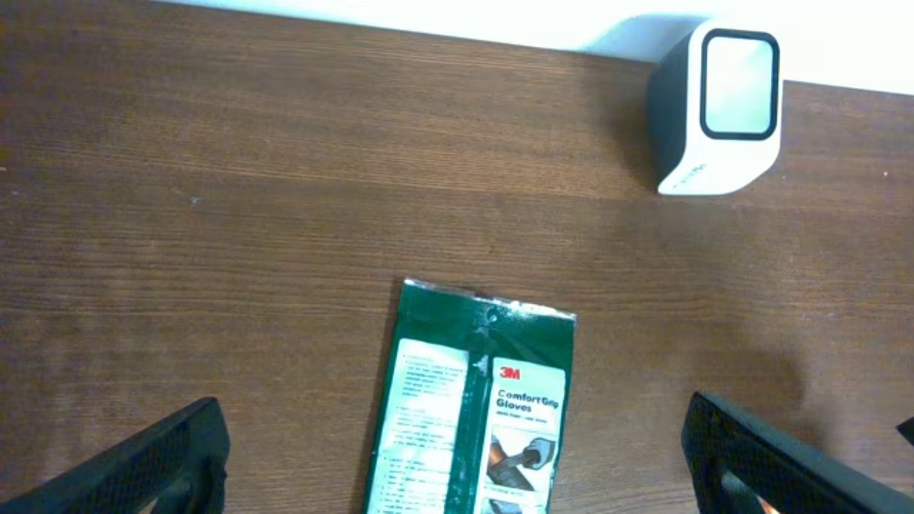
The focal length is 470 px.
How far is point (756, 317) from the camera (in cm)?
40.8
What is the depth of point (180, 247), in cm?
32.8
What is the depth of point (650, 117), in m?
0.431
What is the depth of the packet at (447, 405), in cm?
34.8
